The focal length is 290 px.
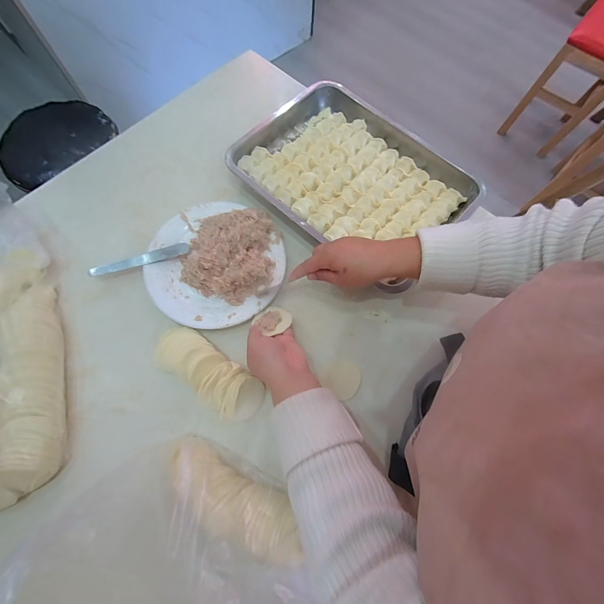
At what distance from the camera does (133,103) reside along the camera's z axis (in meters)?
1.357

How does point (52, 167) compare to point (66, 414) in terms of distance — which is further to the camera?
point (52, 167)

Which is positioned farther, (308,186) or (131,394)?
(308,186)

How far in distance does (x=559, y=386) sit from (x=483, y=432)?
2.08 inches

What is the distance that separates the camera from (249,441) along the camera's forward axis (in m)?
0.414

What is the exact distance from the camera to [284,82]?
2.135ft

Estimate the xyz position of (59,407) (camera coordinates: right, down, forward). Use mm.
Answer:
(-333, 144, 392)

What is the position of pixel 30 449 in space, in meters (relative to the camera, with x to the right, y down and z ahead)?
(-0.340, 0.185, 0.358)

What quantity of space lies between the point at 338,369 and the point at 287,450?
0.172 m

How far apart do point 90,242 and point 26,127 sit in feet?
2.090

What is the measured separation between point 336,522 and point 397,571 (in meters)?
0.053

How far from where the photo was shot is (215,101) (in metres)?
0.615

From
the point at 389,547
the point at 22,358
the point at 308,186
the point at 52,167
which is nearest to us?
the point at 389,547

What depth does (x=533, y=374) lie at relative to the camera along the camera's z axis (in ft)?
0.621

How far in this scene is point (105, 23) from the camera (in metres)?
1.105

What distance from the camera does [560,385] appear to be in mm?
175

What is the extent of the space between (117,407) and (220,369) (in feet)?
0.529

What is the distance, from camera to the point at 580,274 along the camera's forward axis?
198 mm

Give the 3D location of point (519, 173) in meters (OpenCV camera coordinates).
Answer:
(1.183, -0.696, 1.554)

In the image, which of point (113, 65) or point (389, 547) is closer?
point (389, 547)

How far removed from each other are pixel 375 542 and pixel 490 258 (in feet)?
0.987

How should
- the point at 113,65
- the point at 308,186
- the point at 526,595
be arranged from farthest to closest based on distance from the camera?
the point at 113,65
the point at 308,186
the point at 526,595

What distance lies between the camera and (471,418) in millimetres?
203
